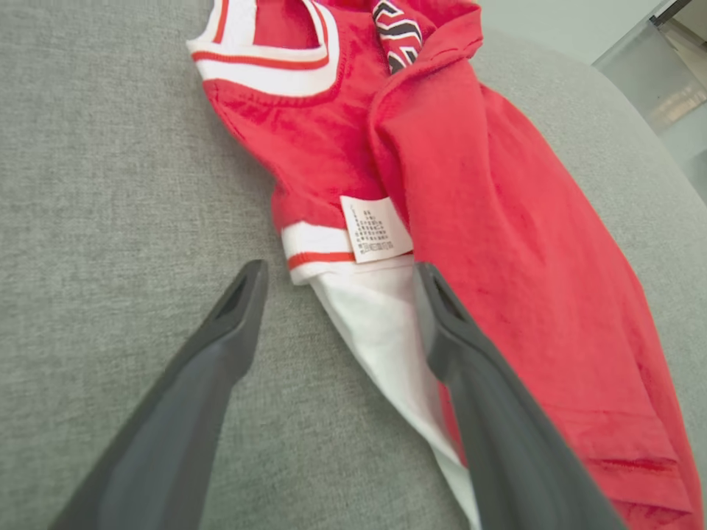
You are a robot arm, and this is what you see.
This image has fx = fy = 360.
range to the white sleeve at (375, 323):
5 inches
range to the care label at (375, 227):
5 inches
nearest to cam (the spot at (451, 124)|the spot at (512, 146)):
the spot at (451, 124)
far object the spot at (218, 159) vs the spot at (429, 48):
the spot at (429, 48)
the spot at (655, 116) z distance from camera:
85 inches
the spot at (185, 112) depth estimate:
5 inches
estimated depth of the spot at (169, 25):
6 inches
